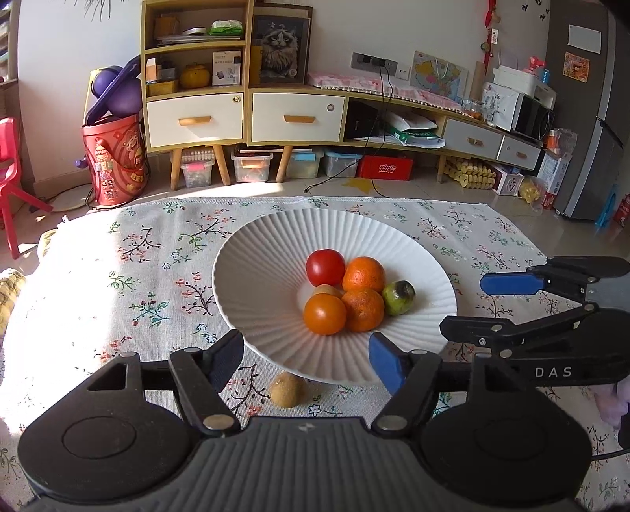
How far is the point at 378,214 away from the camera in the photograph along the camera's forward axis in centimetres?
42.1

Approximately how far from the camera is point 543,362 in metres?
0.096

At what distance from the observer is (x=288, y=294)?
26.1 centimetres

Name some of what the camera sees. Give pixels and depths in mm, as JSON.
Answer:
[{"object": "red tomato", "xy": [325, 268], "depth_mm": 263}, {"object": "floral cloth", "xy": [118, 283], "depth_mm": 254}, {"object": "brown kiwi", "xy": [286, 390], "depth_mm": 181}, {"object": "green fruit", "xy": [399, 297], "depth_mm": 226}, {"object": "orange tomato", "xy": [325, 313], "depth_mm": 213}, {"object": "white ribbed bowl", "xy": [268, 275], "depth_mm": 262}]

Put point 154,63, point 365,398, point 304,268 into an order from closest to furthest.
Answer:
point 365,398 → point 304,268 → point 154,63

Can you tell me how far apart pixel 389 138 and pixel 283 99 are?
52.4cm

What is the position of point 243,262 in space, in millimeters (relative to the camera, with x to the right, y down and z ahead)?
(-55, -6, 254)

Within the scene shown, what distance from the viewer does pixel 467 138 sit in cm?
125.5

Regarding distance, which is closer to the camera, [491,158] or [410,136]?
[410,136]

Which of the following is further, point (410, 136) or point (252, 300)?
point (410, 136)

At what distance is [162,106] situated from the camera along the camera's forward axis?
32.97 inches

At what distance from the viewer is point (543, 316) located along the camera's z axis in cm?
28.4

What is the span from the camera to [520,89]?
1.077 meters

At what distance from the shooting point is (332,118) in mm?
1055

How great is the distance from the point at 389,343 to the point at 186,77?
1210mm

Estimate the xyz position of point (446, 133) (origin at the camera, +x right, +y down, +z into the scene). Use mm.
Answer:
(689, -667, 1211)

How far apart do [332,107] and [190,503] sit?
47.38 inches

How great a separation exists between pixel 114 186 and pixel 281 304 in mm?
1089
